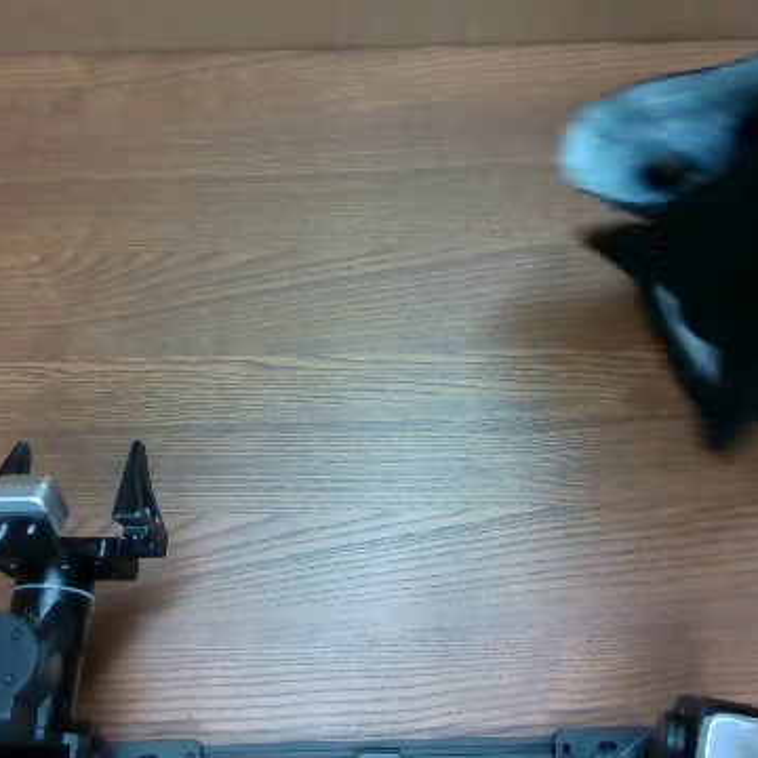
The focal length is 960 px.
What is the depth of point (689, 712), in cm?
71.0
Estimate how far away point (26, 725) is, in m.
0.603
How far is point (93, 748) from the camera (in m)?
0.698
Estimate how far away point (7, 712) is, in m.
0.573
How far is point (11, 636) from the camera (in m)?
0.593
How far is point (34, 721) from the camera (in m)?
0.621
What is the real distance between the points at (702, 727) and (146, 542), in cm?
42.0
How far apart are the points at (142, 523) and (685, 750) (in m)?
0.427
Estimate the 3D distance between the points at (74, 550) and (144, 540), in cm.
5.2
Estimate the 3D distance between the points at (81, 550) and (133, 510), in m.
0.046
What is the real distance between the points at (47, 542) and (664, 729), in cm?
47.6
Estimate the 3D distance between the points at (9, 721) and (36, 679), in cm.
3.2
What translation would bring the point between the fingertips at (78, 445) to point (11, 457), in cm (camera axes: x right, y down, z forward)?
-5.0, 0.9, -1.0
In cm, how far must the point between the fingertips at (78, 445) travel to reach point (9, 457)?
5.3
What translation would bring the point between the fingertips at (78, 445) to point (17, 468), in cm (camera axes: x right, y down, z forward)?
-5.0, 1.9, 0.5
